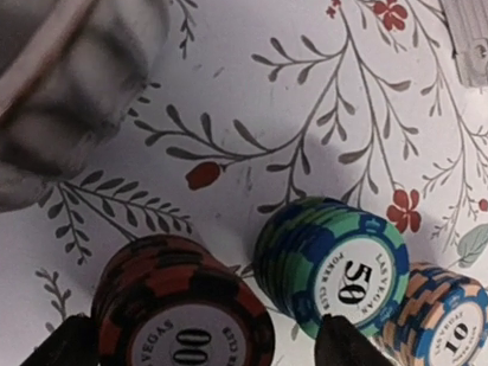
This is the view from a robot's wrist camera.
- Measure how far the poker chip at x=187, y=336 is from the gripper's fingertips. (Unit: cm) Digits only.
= 1.7
